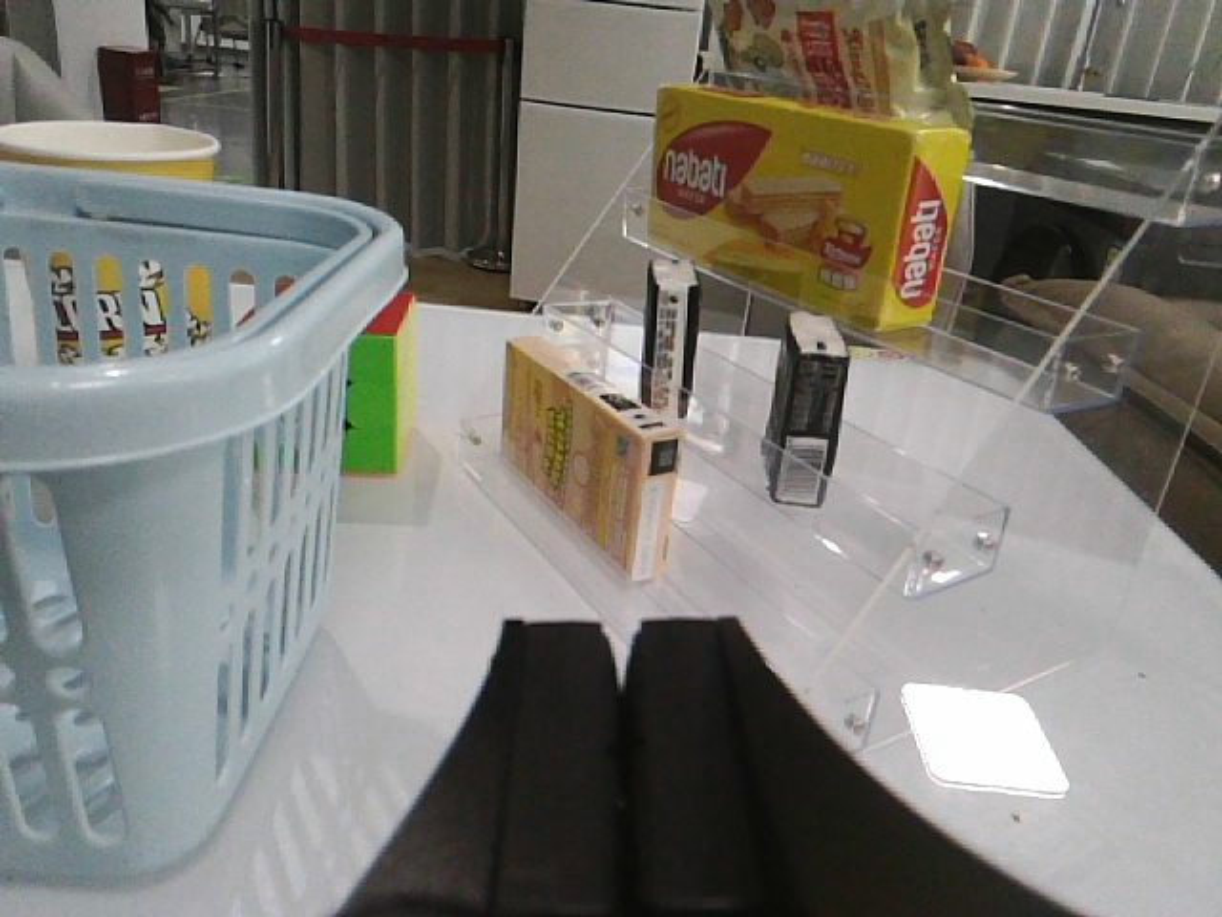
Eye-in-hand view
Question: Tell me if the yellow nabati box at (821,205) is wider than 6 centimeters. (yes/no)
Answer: yes

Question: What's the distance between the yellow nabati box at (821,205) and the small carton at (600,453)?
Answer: The straight-line distance between the yellow nabati box at (821,205) and the small carton at (600,453) is 16.2 centimeters.

